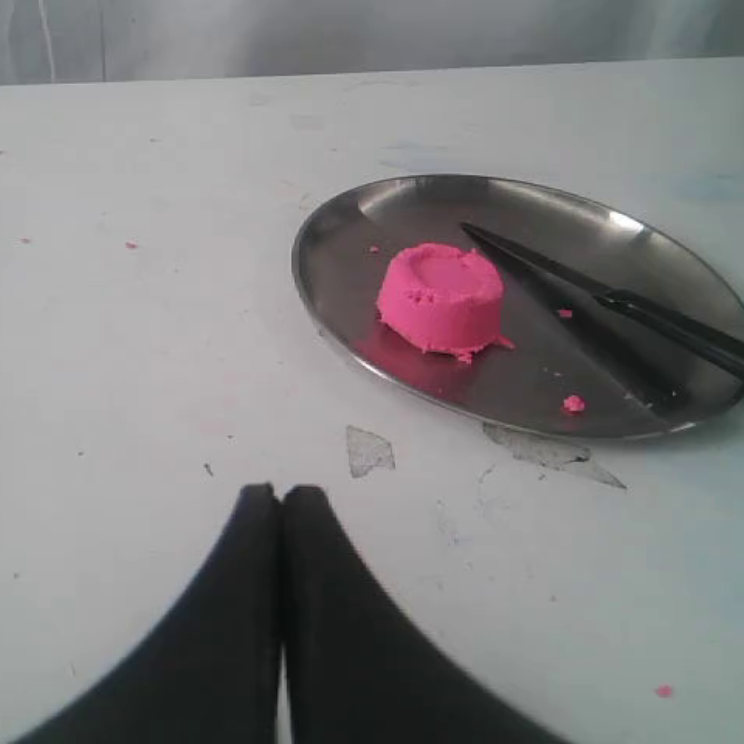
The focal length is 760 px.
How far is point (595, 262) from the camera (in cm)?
47.0
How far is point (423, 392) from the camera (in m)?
0.36
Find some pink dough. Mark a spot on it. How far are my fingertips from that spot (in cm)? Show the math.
Where the fingertips would meet: pixel (282, 540), depth ≈ 12.0 cm
Pink dough: pixel (442, 298), depth ≈ 37.8 cm
Ahead = object depth − fingertip depth = 37.8 − 12.0 = 25.8 cm
Right of the fingertips ≈ 8.3 cm
Down from the fingertips ≈ -5.1 cm
Distance = √(ahead² + right² + down²) = √(25.8² + 8.3² + (-5.1)²) = 27.6 cm
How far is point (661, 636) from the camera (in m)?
0.28
